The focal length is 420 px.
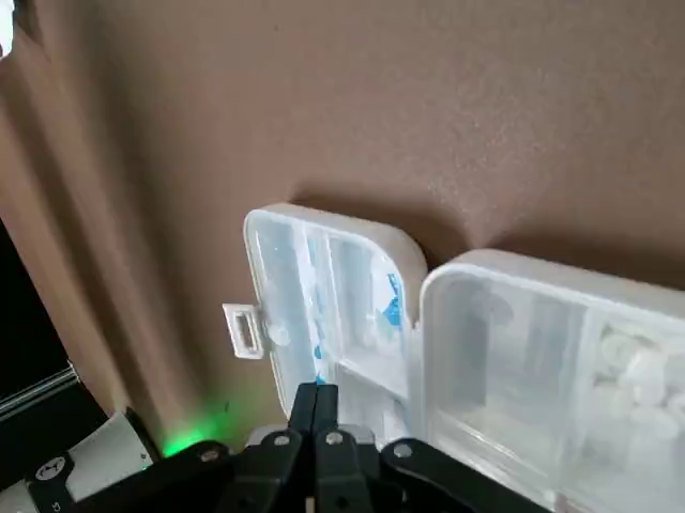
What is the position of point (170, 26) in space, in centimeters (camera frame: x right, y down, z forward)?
(-7.1, -9.6, 16.9)

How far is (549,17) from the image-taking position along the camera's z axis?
0.079m

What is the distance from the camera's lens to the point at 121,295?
1.334 ft

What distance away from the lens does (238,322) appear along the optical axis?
196mm

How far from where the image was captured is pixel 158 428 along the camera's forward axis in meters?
0.541

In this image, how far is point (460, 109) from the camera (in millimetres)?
98

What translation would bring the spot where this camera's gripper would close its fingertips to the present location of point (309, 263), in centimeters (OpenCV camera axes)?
(-0.4, -5.3, 0.1)

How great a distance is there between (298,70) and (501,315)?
0.094 meters

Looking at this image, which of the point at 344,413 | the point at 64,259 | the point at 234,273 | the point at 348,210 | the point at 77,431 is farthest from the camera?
the point at 77,431

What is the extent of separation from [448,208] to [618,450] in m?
0.066

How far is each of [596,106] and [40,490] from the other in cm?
76.4

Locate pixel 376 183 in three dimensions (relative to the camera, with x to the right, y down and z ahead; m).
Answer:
(0.010, -0.022, 0.124)

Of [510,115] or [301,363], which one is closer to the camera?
[510,115]

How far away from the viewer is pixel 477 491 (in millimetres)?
87

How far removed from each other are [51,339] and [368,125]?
4.522ft

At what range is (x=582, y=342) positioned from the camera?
86 mm

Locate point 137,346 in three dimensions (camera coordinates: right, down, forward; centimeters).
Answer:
(-22.3, 9.6, 44.5)

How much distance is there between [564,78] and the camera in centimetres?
8.1

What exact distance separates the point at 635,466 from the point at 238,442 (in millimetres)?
293

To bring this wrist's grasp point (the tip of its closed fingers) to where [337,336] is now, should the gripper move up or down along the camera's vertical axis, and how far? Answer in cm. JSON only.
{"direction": "up", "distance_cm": 2.4}

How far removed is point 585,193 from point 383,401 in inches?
4.05

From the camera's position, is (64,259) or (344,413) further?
(64,259)

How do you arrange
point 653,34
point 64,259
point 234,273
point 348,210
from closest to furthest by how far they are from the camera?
point 653,34 → point 348,210 → point 234,273 → point 64,259

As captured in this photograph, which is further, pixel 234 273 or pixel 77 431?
pixel 77 431

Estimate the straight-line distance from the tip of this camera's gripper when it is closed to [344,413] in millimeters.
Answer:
27

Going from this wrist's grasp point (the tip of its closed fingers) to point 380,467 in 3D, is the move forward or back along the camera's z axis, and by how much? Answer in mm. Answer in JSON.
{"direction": "back", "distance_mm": 53}

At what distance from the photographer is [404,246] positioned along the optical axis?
11.9 centimetres
